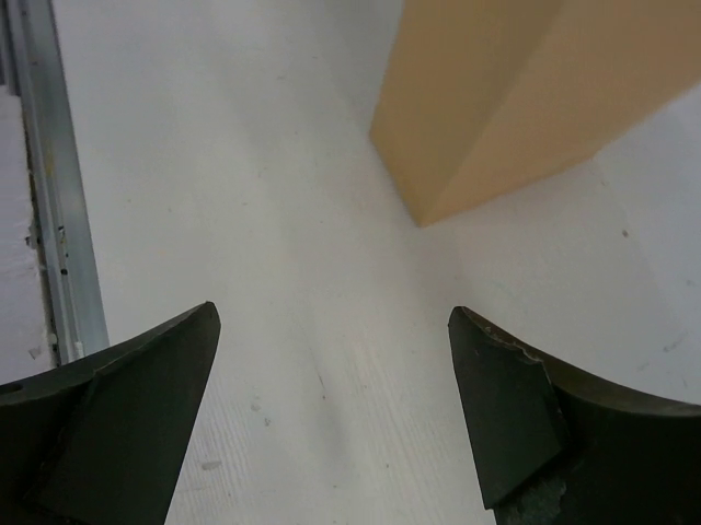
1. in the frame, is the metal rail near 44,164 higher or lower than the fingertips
higher
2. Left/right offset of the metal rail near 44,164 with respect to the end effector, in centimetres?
left: 27.7
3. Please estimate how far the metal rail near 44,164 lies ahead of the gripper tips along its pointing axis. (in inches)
9.3
